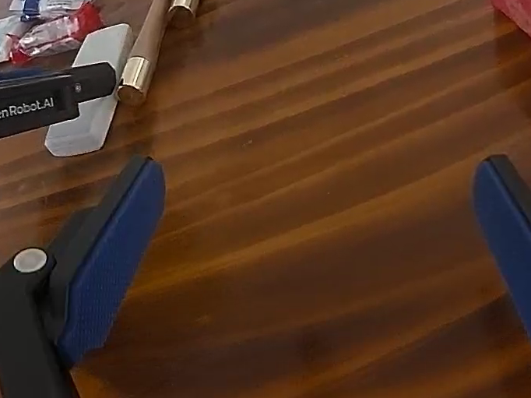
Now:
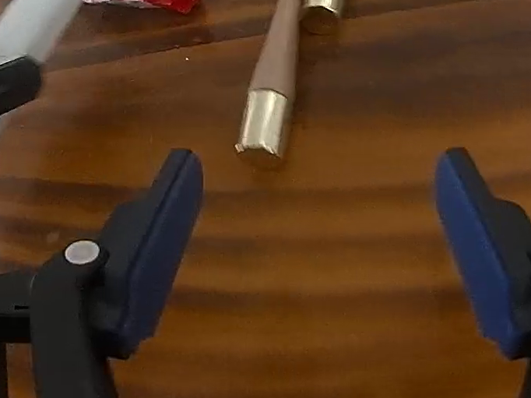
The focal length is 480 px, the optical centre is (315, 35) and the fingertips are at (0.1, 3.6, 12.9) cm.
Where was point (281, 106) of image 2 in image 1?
[146, 65]
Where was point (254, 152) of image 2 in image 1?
[126, 89]
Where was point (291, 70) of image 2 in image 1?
[155, 44]
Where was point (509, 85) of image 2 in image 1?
[299, 20]
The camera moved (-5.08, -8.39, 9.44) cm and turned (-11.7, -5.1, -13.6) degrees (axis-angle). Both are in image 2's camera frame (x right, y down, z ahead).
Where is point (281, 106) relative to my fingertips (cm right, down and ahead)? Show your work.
Same point in image 1: (146, 65)
Lens distortion: small
Without the rotation = (146, 65) rotated by (11.7, 5.1, 13.6) degrees = (199, -68)
Parallax in y = -68 - 106 = -174 px
Pixels from centre = -68 - 35 = -103 px
Depth = (focal length × move down - pixels from centre × move ahead) / parallax = (480 × (-8.39) - (-103) × 9.44) / (-174) = (-4027.2 - (-972.32)) / (-174) = -3054.88 / (-174) = 17.6 cm
Right of the camera = (x - centre x) × depth / focal length = (281 - 315) × 17.6 / 480 = -1.2 cm
Down from the camera = (y - centre y) × depth / focal length = (106 - 35) × 17.6 / 480 = 2.6 cm
Offset = (right, down, depth) - fingertips = (-1.2, 2.6, 17.6) - (0.1, 3.6, 12.9) = (-1.3, -1.0, 4.7) cm
Between the fingers? no
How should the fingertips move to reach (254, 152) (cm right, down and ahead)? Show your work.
Same point in image 1: (126, 89)
Lens distortion: significant, but it mostly cancels in the depth
Without the rotation = (126, 89) rotated by (11.7, 5.1, 13.6) degrees = (177, -49)
Parallax in y = -49 - 152 = -201 px
Pixels from centre = -49 - 35 = -84 px
Depth = (focal length × move down - pixels from centre × move ahead) / parallax = (480 × (-8.39) - (-84) × 9.44) / (-201) = (-4027.2 - (-792.96)) / (-201) = -3234.24 / (-201) = 16.1 cm
Right of the camera = (x - centre x) × depth / focal length = (254 - 315) × 16.1 / 480 = -2.0 cm
Down from the camera = (y - centre y) × depth / focal length = (152 - 35) × 16.1 / 480 = 3.9 cm
Offset = (right, down, depth) - fingertips = (-2.0, 3.9, 16.1) - (0.1, 3.6, 12.9) = (-2.1, 0.3, 3.2) cm
Between the fingers? no
